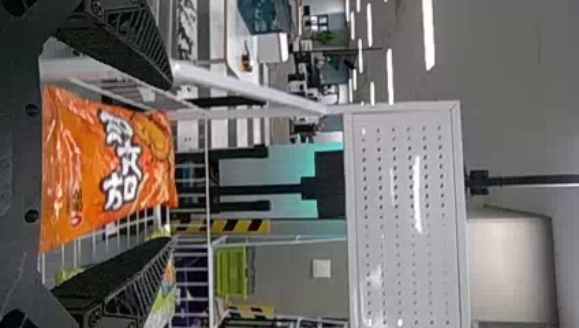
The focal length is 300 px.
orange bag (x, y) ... 88,164
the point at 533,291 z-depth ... 2.0 m.
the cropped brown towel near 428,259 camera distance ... Not in this picture.
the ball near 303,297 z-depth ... Not in this picture.
